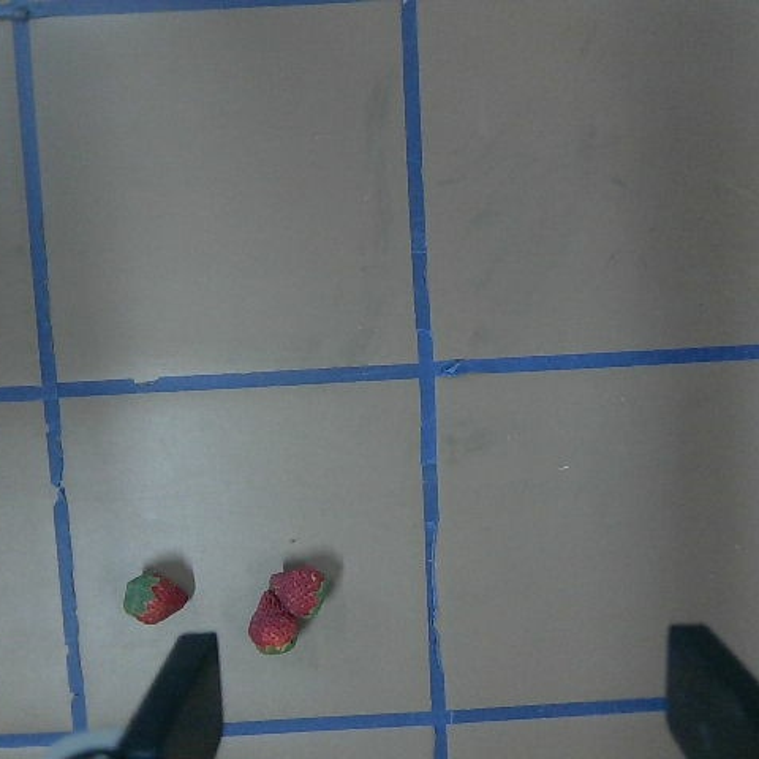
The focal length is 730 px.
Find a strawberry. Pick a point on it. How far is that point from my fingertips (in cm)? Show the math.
Where the fingertips would meet: at (439, 646), depth: about 16.0 cm
Strawberry: at (154, 596), depth: about 46.2 cm
Forward = object depth - fingertip depth = 46.2 - 16.0 = 30.2 cm
Right of the fingertips: about -15.6 cm
Down from the fingertips: about 7.8 cm
Distance = sqrt(forward^2 + right^2 + down^2) = sqrt(30.2^2 + (-15.6)^2 + 7.8^2) = 34.9 cm
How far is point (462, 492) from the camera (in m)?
0.49
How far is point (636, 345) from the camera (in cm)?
48.1
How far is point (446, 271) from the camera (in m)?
0.47
